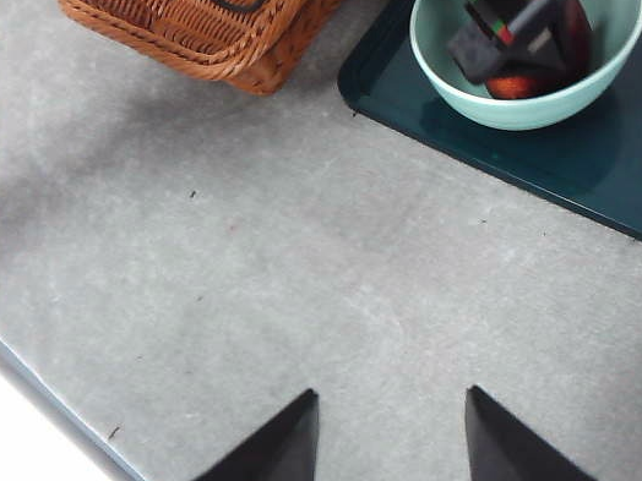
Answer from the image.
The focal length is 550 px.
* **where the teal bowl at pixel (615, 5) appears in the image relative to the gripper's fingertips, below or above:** Above.
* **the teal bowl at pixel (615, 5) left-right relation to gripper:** Right.
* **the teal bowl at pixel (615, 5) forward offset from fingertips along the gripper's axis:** 221mm.
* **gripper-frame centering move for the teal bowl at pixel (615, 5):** 119mm to the right and 98mm up.
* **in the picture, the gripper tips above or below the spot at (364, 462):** Above.
